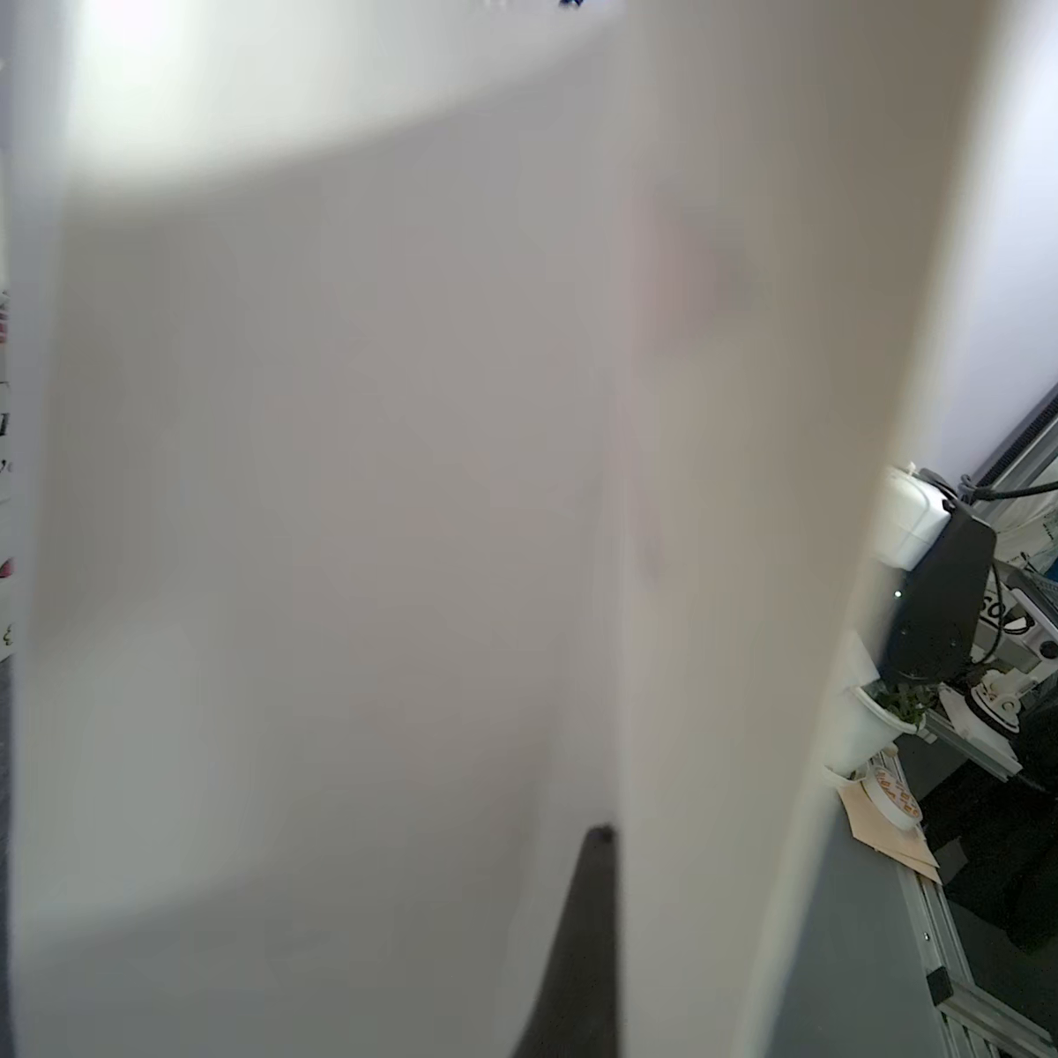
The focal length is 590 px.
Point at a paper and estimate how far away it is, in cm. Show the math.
Location: (870, 828)
Opposite edges: (840, 797), (937, 872)
Apparent size = √((937 − 840)² + (872 − 797)²) = 123 px
True size ≈ 16.7 cm
Depth = focal length × true size / apparent size = 590 × 16.7 / 123 = 80.1 cm
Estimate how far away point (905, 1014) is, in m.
0.623
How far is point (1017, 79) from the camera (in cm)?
56.3
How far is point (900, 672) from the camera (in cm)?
40.9
